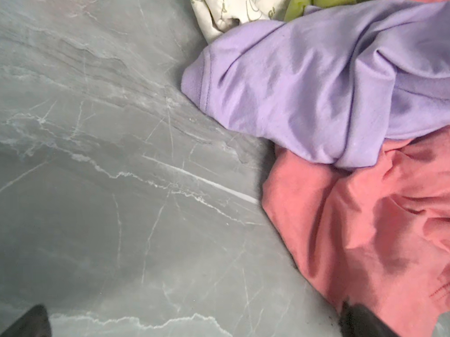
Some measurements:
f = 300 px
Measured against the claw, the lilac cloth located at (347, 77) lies right.
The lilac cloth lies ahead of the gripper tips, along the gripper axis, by 18.3 centimetres.
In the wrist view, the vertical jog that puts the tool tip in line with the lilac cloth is 2.9 centimetres up.
